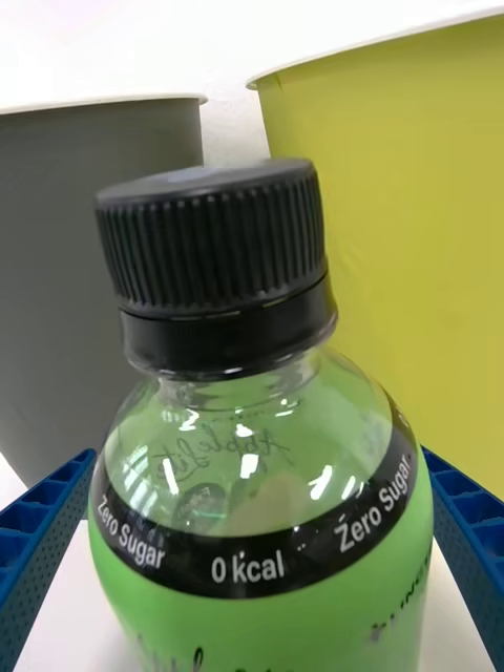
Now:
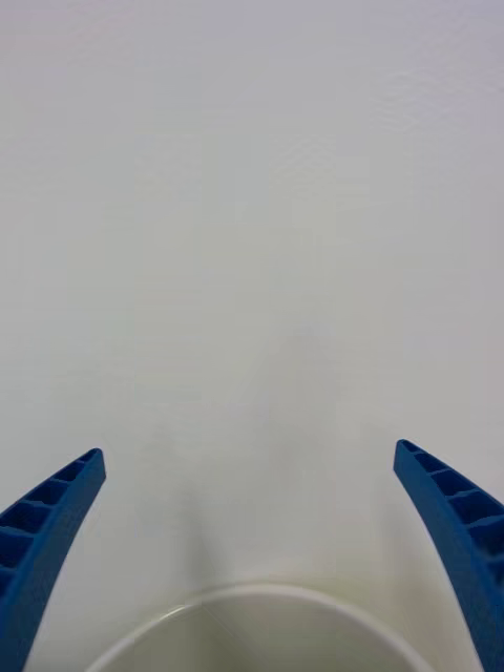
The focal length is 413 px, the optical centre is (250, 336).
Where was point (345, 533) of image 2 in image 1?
out of view
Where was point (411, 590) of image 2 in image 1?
out of view
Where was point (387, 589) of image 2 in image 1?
out of view
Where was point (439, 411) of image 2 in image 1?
out of view
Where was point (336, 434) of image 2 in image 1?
out of view
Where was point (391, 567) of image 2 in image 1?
out of view
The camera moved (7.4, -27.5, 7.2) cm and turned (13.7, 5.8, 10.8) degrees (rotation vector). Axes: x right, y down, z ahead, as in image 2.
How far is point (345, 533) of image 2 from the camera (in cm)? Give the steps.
Same point in image 1: out of view, so can't triangulate
Depth by eye ≈ 23.1 cm
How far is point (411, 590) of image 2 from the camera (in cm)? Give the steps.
Same point in image 1: out of view, so can't triangulate
Depth by eye ≈ 23.8 cm
